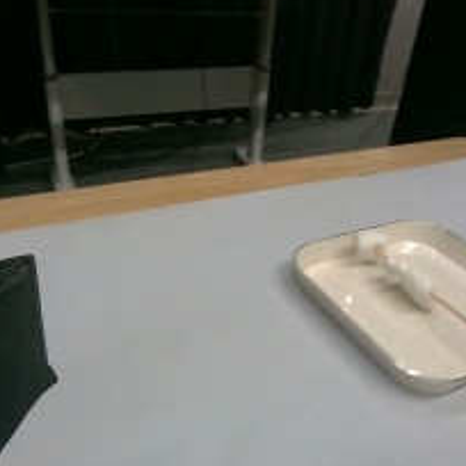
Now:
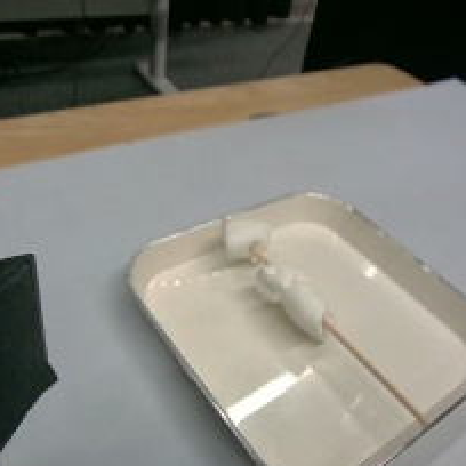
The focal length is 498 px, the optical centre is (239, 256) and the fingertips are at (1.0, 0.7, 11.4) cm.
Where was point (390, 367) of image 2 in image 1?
out of view
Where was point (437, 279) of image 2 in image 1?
out of view
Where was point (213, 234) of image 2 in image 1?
[347, 242]
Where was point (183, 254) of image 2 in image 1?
[328, 254]
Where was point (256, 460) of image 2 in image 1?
[389, 366]
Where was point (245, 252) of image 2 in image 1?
[371, 253]
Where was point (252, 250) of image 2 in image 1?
[376, 251]
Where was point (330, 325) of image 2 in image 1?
[436, 296]
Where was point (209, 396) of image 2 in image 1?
[359, 326]
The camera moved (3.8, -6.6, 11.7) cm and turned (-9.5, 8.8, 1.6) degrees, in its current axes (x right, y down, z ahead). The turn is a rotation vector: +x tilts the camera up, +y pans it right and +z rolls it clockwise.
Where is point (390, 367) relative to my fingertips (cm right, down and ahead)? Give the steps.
Same point in image 1: out of view, so can't triangulate
Depth ≈ 24.4 cm
Right of the camera = (x − centre x) × depth / focal length = (390 − 239) × 24.4 / 498 = 7.4 cm
Down from the camera = (y − centre y) × depth / focal length = (367 − 256) × 24.4 / 498 = 5.4 cm
From the fingertips = (right, down, depth) − fingertips = (7.4, 5.4, 24.4) − (1.0, 0.7, 11.4) = (6.4, 4.7, 13.0) cm
Between the fingers? no
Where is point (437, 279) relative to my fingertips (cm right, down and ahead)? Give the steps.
Same point in image 1: out of view, so can't triangulate
Depth ≈ 27.1 cm
Right of the camera = (x − centre x) × depth / focal length = (437 − 239) × 27.1 / 498 = 10.8 cm
Down from the camera = (y − centre y) × depth / focal length = (279 − 256) × 27.1 / 498 = 1.3 cm
From the fingertips = (right, down, depth) − fingertips = (10.8, 1.3, 27.1) − (1.0, 0.7, 11.4) = (9.8, 0.6, 15.7) cm
Between the fingers? no
